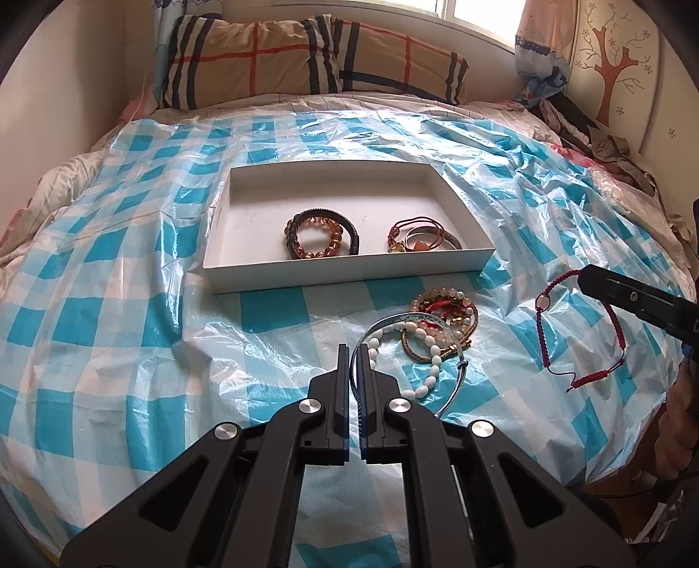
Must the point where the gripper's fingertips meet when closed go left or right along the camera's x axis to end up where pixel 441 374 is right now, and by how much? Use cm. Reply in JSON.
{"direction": "right", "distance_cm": 7.0}

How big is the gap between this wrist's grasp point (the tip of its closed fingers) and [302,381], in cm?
6.3

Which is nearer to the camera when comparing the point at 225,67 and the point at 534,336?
the point at 534,336

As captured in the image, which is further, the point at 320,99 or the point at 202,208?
the point at 320,99

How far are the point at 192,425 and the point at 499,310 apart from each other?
0.915 ft

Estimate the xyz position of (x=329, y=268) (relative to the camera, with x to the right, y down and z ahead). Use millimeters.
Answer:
(-16, -13, 231)

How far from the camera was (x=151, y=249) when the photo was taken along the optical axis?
0.240m

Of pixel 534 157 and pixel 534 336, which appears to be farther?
pixel 534 157

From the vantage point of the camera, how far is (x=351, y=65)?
735 mm

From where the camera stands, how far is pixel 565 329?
8.35 inches

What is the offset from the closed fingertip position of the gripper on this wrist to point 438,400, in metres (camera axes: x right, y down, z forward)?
(0.063, 0.045, 0.037)

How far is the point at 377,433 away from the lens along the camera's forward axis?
0.072 meters

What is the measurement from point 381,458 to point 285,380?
0.387ft

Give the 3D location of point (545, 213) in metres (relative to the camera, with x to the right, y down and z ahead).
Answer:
(0.328, -0.119, 0.349)

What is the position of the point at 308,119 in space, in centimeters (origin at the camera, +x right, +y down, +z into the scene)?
(-10.3, -43.2, 60.6)

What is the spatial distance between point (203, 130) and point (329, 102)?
38.0cm

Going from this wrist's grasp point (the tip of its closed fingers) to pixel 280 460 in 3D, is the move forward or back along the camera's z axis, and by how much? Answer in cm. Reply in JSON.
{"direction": "back", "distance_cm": 7.4}

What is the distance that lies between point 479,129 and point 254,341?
2.670 feet

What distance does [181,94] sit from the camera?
60.6cm

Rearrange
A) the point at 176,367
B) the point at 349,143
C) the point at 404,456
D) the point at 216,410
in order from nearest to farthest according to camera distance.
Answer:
the point at 404,456 < the point at 216,410 < the point at 176,367 < the point at 349,143

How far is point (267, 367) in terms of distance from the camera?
17.8 cm

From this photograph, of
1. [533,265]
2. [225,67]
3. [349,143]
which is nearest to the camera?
[533,265]

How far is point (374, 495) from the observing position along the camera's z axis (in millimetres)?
108

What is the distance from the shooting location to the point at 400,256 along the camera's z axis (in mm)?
237

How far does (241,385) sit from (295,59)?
95.8 cm

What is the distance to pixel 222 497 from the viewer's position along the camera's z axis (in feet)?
0.151

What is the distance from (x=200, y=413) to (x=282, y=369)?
0.067 meters
